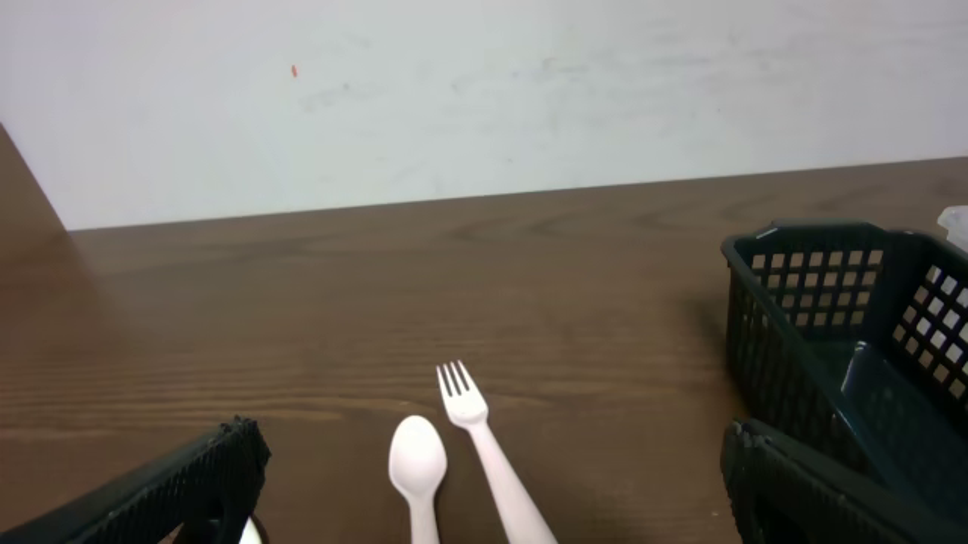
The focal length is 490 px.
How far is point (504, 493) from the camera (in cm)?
26.5
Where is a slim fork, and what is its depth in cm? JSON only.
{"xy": [451, 378], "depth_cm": 34.2}
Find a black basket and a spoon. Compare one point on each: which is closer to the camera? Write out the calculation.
Black basket: at (849, 340), depth ≈ 33.3 cm
Spoon: at (418, 458), depth ≈ 28.2 cm
Compare the depths: 28.2 < 33.3
Answer: spoon
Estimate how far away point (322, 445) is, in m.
0.306
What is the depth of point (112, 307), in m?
0.463
